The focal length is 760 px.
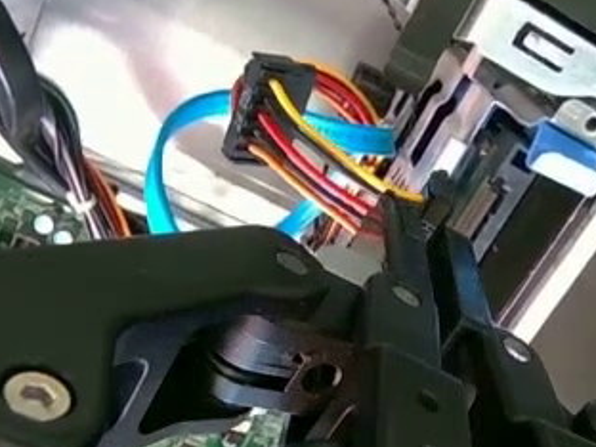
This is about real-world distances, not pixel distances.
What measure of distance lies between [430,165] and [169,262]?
10.1 cm

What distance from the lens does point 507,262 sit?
0.597 ft

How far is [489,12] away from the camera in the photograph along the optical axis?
0.479ft

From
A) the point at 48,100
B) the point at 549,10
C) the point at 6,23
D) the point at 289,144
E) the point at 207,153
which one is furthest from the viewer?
the point at 207,153

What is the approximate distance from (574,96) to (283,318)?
0.289ft

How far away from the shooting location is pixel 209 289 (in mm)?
99

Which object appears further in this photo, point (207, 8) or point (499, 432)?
point (207, 8)

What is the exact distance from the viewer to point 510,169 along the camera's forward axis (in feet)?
0.565

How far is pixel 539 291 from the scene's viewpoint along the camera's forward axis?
0.600 ft

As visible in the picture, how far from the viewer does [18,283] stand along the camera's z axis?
8.4 cm

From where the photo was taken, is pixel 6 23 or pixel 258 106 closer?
pixel 258 106

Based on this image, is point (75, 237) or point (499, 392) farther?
point (75, 237)

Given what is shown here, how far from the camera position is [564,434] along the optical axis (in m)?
0.097

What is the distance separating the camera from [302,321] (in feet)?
0.372

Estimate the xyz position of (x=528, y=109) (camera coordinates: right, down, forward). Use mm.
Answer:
(52, -25, 169)

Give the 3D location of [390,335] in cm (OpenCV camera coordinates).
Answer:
(1.3, 1.6, 10.8)

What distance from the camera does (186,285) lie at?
98 millimetres

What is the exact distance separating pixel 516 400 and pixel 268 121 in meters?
0.086

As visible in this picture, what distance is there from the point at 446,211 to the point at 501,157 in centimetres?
1.8

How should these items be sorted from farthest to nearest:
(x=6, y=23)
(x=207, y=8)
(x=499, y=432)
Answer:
(x=207, y=8)
(x=6, y=23)
(x=499, y=432)

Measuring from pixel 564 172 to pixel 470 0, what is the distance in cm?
4.3

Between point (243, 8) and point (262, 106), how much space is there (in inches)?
6.14

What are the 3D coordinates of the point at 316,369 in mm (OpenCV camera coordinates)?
(3, 22, 112)
